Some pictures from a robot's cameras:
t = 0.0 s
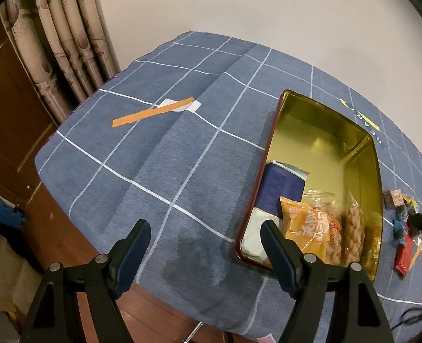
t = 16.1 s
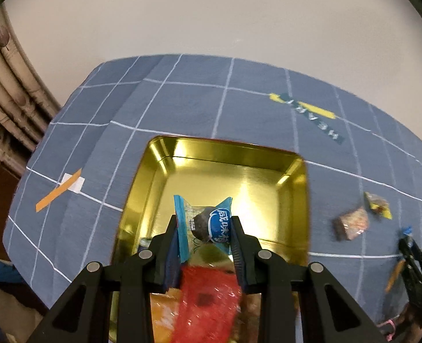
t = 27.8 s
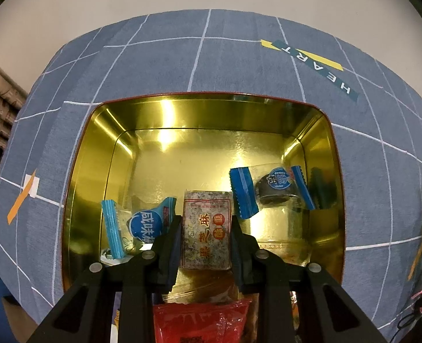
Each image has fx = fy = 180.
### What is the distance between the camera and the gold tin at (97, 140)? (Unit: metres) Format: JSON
{"estimate_m": 0.119}

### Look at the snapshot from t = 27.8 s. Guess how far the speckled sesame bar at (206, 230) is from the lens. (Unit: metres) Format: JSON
{"estimate_m": 0.106}

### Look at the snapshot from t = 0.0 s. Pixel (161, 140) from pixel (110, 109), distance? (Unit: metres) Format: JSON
{"estimate_m": 0.147}

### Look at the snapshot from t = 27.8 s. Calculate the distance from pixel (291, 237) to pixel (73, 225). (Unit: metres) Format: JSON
{"estimate_m": 0.165}

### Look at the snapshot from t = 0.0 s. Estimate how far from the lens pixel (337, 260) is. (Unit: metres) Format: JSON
{"estimate_m": 0.147}

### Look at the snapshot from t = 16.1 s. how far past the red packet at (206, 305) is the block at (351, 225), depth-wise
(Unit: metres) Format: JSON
{"estimate_m": 0.046}

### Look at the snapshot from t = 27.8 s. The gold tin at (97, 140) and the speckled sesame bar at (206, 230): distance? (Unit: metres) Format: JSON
{"estimate_m": 0.108}

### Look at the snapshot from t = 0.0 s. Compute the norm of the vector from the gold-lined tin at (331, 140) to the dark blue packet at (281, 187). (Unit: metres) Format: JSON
{"estimate_m": 0.154}

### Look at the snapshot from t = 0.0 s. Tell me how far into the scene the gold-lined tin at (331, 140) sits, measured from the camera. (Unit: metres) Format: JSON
{"estimate_m": 0.247}

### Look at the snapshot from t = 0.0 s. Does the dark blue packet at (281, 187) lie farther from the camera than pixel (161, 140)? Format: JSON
{"estimate": false}

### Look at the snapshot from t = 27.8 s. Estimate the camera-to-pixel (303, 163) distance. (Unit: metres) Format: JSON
{"estimate_m": 0.141}

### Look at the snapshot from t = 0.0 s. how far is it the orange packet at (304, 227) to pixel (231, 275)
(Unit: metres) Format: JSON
{"estimate_m": 0.087}

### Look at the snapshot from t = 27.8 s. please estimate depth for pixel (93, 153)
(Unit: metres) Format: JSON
{"estimate_m": 0.117}

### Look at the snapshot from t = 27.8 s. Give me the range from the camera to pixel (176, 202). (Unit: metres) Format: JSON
{"estimate_m": 0.137}

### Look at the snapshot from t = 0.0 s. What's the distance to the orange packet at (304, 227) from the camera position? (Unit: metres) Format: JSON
{"estimate_m": 0.146}

